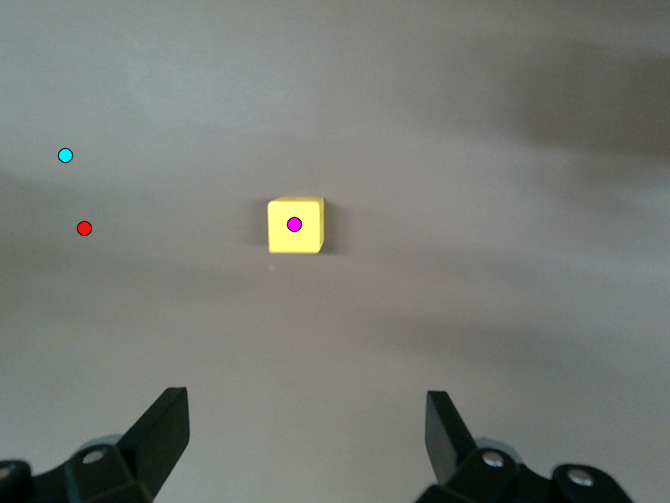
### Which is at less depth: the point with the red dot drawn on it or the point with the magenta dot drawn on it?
The point with the magenta dot drawn on it is closest.

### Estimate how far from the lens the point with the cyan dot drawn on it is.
Roughly 0.440 metres from the viewpoint.

